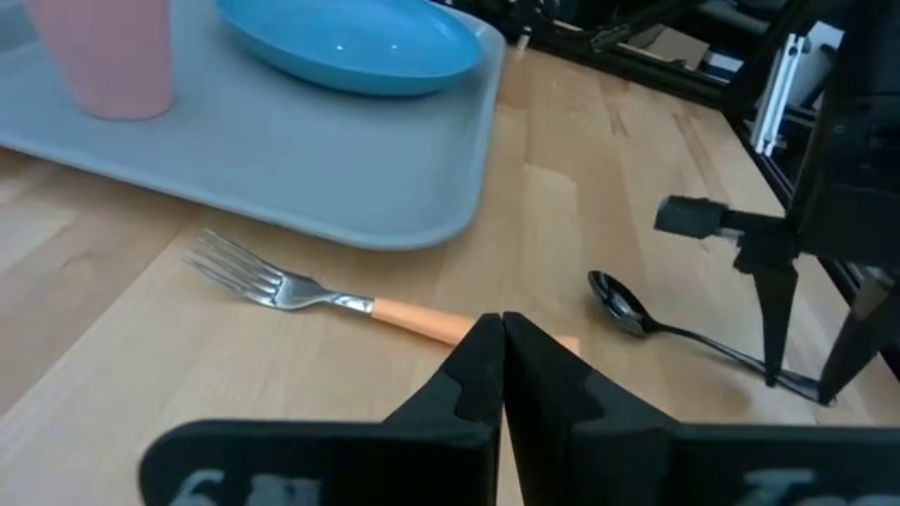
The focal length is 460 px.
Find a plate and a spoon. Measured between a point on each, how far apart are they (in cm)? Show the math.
Plate: at (388, 48), depth ≈ 46.0 cm
Spoon: at (620, 302), depth ≈ 27.6 cm
Difference across the image ≈ 29.2 cm
Depth difference = 46.0 − 27.6 = 18.4 cm
Distance = √(difference across the image² + depth difference²) = √(29.2² + 18.4²) = 34.5 cm
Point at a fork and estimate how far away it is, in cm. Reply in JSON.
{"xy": [279, 288], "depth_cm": 23.0}
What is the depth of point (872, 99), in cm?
21.4
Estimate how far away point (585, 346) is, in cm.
25.8
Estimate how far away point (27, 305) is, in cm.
19.4
